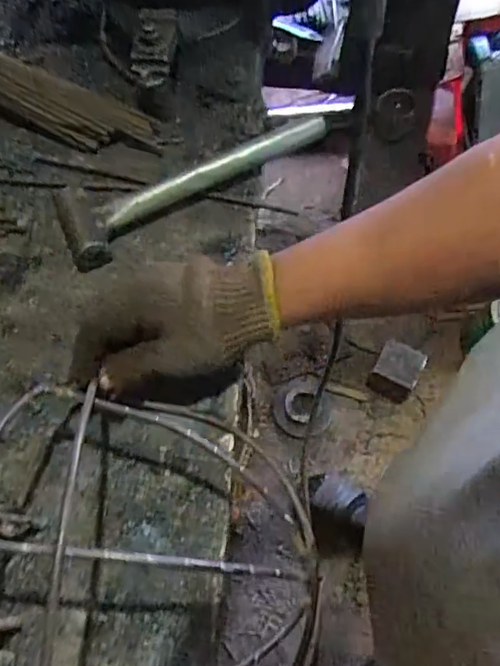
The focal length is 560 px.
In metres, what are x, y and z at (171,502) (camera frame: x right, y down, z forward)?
(-0.053, 0.115, 0.379)

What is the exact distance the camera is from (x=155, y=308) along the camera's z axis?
0.366 m

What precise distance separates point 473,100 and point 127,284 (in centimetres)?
117.7

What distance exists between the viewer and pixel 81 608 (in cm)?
35.2

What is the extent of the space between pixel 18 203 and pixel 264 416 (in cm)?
88.1

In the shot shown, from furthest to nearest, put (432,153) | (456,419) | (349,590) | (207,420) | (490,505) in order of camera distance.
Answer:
1. (432,153)
2. (349,590)
3. (207,420)
4. (456,419)
5. (490,505)

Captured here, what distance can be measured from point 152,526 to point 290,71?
1.180 meters

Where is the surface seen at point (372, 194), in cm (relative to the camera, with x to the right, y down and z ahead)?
(31.9, -36.2, 146.7)

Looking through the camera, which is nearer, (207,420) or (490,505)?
(490,505)

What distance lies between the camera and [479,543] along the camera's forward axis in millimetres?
252

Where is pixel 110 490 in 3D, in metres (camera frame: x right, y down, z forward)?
(-0.097, 0.110, 0.389)

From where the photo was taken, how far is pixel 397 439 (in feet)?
4.202

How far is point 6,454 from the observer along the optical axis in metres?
0.408

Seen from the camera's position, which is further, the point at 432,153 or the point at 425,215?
the point at 432,153

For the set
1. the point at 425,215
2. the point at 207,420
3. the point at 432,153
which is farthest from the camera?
the point at 432,153

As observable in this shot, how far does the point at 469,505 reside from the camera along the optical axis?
0.258 metres

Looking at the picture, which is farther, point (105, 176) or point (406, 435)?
point (406, 435)

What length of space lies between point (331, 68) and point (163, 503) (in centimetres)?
115.1

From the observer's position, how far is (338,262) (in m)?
0.375

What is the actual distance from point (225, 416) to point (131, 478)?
7.9 cm

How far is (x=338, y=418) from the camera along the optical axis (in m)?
1.318

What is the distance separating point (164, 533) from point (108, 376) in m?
0.110

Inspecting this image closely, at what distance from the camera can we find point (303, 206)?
4.988 feet
